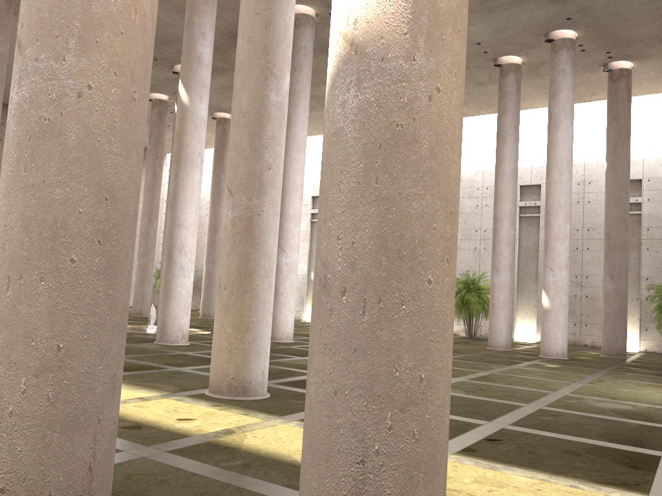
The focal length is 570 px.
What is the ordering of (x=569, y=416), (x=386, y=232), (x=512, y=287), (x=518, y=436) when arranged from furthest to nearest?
(x=512, y=287), (x=569, y=416), (x=518, y=436), (x=386, y=232)

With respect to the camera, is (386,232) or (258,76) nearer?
(386,232)

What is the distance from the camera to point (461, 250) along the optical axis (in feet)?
93.9

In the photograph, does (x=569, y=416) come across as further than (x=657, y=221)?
No

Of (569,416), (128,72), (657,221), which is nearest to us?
(128,72)

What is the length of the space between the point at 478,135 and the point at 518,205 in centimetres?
420

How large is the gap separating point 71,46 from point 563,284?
675 inches

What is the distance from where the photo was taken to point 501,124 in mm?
20660

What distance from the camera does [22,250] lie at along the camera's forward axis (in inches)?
125

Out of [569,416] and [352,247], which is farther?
[569,416]

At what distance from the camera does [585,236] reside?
25.6 m

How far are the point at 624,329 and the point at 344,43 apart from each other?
1983 cm

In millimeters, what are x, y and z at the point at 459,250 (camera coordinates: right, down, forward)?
(6451, 146, 28674)

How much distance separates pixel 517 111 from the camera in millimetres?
20620

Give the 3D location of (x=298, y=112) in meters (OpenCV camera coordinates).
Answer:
(-1.01, -4.21, 17.81)

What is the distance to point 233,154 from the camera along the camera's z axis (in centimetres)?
794

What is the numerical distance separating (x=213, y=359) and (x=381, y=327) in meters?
5.37

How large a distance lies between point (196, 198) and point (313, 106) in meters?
14.1

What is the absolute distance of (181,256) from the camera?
1438 centimetres

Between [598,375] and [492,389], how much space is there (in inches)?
196

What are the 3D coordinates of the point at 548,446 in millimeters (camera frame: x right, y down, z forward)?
(2281, 2084, 6010)

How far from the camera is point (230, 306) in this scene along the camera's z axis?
7.66 metres

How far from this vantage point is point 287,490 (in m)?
4.13
